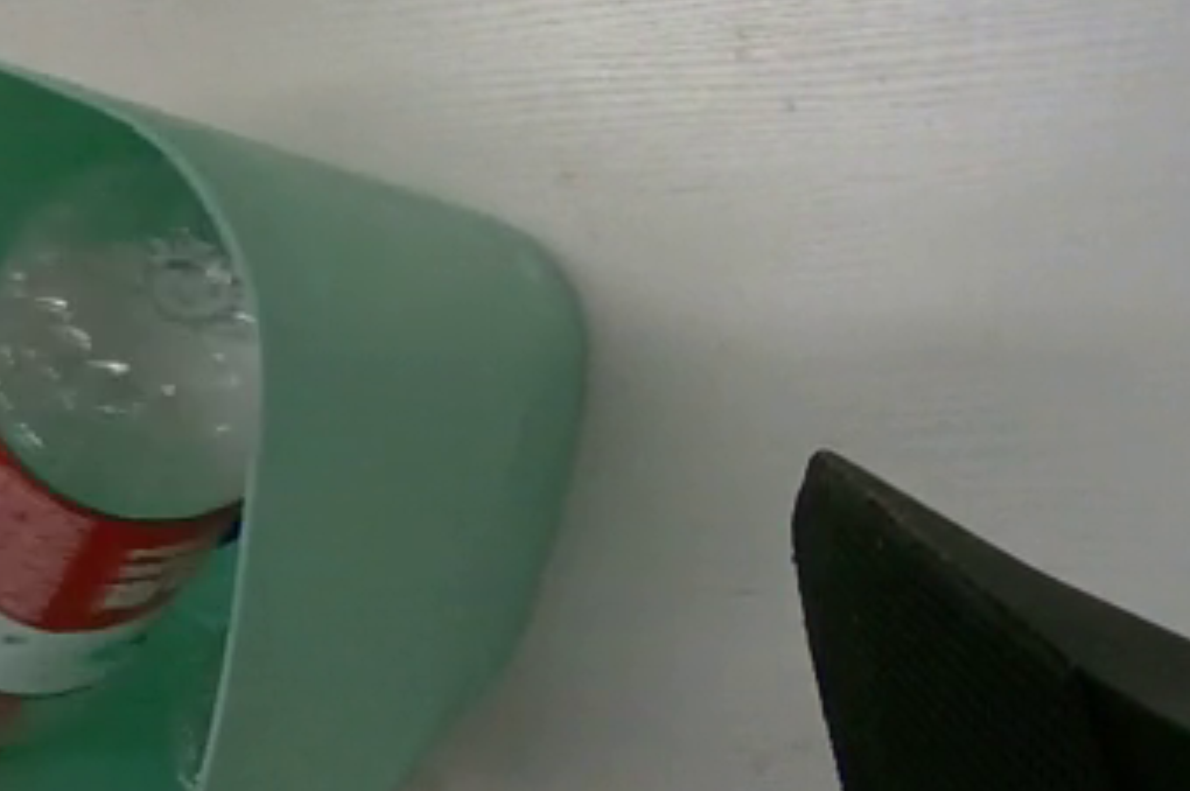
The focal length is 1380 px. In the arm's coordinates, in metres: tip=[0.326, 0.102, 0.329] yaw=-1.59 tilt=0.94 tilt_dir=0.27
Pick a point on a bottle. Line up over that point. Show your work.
Bottle: at (110, 400)
Where the gripper would land: (787, 372)
Offset right in the image ≈ -0.102 m
Offset up in the image ≈ -0.001 m
Image right, in the arm's axes = (cos(yaw), sin(yaw)) = (cos(-1.59), sin(-1.59)) = (-0.019, -1.000)
Image up, in the arm's axes = (-sin(yaw), cos(yaw)) = (1.000, -0.019)
Move = offset right * image right + offset up * image up = -0.102 * (-0.019, -1.000) + (-0.001) * (1.000, -0.019) = (0.001, 0.102) m
Goal = tip + move = (0.326, 0.102) + (0.001, 0.102) = (0.327, 0.204) m
Length of the move = sqrt(0.001^2 + 0.102^2) = 0.102 m
Lined up to begin with (within 0.02 m)? 0.102 >= 0.02, so no
